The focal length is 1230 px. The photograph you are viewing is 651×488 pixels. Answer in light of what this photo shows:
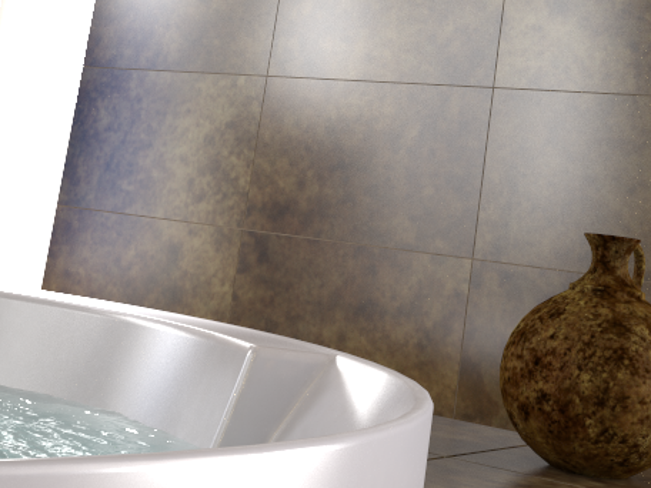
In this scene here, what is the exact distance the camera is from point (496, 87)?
2.55 metres

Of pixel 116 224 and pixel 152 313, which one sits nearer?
pixel 152 313

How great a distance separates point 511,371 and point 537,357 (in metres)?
0.04

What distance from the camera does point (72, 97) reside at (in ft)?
13.4

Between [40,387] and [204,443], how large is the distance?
412mm

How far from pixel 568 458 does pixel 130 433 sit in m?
0.56

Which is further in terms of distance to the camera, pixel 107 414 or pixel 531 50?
pixel 531 50

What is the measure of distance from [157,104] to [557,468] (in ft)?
6.00

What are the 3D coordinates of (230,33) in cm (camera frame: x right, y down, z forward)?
(-23, -50, 295)

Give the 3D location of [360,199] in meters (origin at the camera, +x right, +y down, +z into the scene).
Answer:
(0.08, -0.10, 2.71)

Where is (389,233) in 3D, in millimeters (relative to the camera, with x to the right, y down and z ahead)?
(136, -25, 2664)

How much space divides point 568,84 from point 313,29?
654 millimetres

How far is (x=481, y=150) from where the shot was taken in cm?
256

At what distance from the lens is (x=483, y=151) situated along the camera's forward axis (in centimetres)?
256

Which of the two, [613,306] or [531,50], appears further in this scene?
[531,50]

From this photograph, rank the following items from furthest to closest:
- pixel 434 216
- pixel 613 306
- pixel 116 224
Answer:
pixel 116 224 → pixel 434 216 → pixel 613 306

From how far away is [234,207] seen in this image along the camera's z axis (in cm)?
289

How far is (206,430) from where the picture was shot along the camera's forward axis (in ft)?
5.21

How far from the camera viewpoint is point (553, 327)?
1.41m

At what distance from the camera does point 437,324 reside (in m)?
2.59

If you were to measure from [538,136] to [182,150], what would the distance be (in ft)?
3.03

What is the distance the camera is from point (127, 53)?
312 cm

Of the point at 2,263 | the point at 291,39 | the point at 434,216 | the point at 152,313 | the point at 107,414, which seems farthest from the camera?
the point at 2,263
